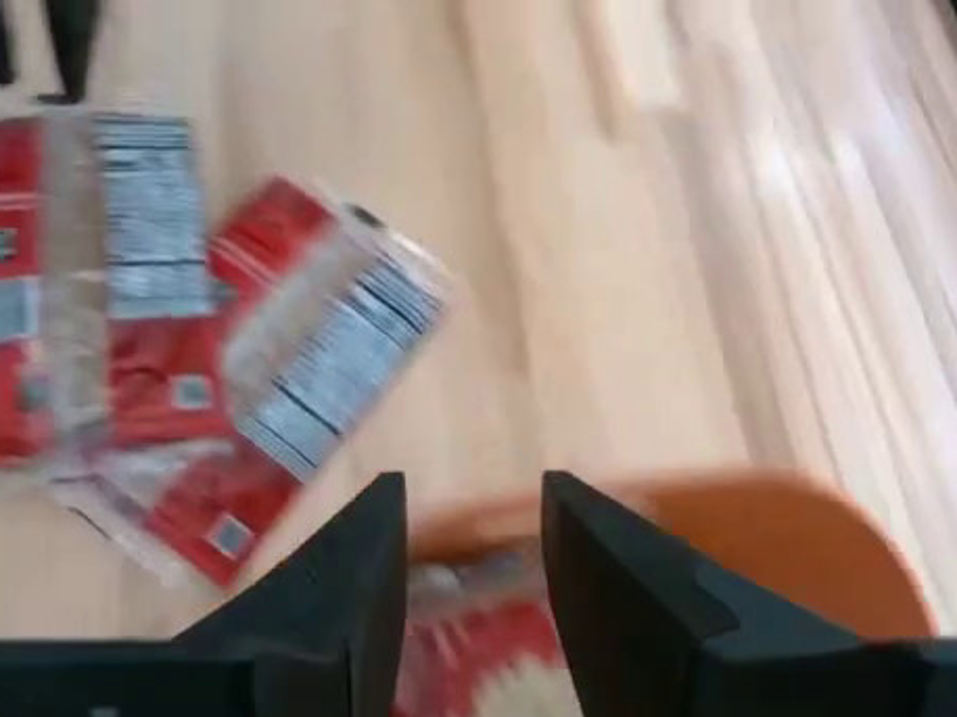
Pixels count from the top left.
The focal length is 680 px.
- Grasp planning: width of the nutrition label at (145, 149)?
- 1.5 inches
